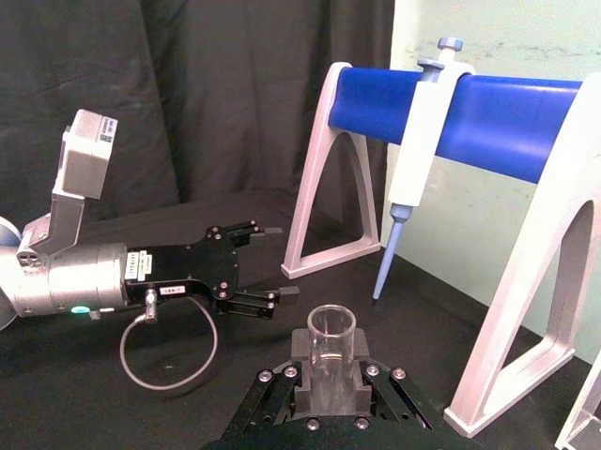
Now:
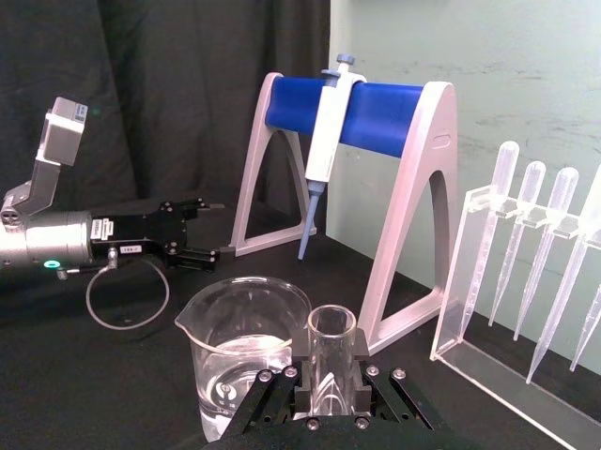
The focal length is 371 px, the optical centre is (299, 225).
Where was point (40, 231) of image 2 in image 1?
[66, 271]
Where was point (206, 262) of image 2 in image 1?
[263, 308]
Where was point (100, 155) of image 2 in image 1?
[141, 156]
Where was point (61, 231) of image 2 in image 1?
[90, 271]
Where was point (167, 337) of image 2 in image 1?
[215, 393]
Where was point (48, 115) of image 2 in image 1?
[66, 136]
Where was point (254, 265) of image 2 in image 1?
[313, 295]
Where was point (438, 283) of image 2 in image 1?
[551, 331]
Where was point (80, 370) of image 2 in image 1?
[113, 437]
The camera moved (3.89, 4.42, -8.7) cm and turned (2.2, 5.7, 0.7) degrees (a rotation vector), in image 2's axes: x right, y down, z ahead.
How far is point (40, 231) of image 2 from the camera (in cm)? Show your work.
In image 1: (66, 271)
Lens distortion: small
Corrected for the turn = (66, 271) rotated by (-2.2, -5.7, -0.7) degrees = (10, 293)
Parallax in y = 293 - 231 = 62 px
Pixels from centre = 293 - 225 = 68 px
Depth = (focal length * move down - pixels from centre * move ahead) / parallax = (371 * 4.42 - 68 * (-8.7)) / 62 = (1639.82 - (-591.6)) / 62 = 2231.42 / 62 = 36.0 cm
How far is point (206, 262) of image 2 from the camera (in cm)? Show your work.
In image 1: (263, 308)
Lens distortion: small
Corrected for the turn = (263, 308) rotated by (-2.2, -5.7, -0.7) degrees = (226, 325)
Parallax in y = 325 - 262 = 63 px
Pixels from centre = 325 - 225 = 100 px
Depth = (focal length * move down - pixels from centre * move ahead) / parallax = (371 * 4.42 - 100 * (-8.7)) / 63 = (1639.82 - (-870)) / 63 = 2509.82 / 63 = 39.8 cm
